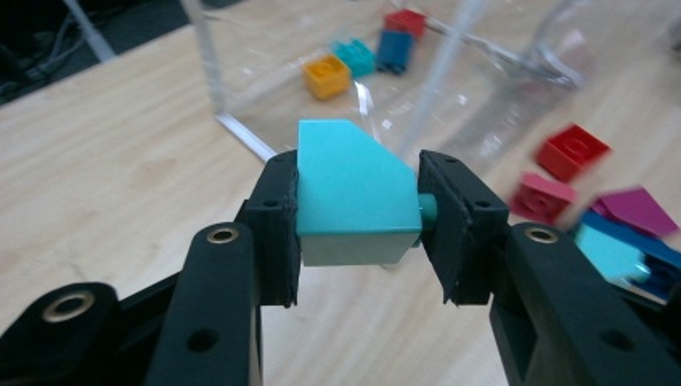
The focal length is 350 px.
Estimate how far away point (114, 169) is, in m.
0.276
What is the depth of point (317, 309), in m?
0.205
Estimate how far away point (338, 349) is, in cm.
19.2
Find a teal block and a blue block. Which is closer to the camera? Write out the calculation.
Teal block: pixel (615, 258), depth ≈ 18.4 cm
Blue block: pixel (395, 44), depth ≈ 32.2 cm
Depths: 18.4 < 32.2
Answer: teal block
